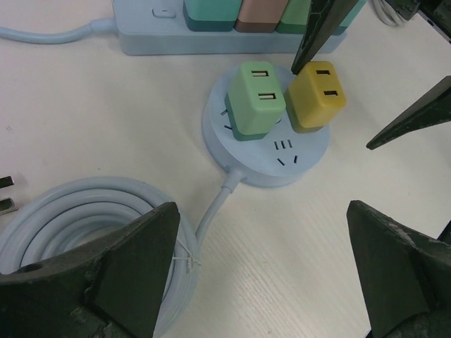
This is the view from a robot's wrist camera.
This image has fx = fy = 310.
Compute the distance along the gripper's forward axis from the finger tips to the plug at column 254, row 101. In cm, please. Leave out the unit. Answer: 7.7
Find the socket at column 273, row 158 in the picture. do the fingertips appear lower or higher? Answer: lower
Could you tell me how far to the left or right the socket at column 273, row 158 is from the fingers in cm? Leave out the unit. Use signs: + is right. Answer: 0.8
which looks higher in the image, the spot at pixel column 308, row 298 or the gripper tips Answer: the gripper tips
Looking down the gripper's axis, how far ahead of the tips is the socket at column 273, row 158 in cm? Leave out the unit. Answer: 7.7
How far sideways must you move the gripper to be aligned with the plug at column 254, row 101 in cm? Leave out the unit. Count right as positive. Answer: -0.5
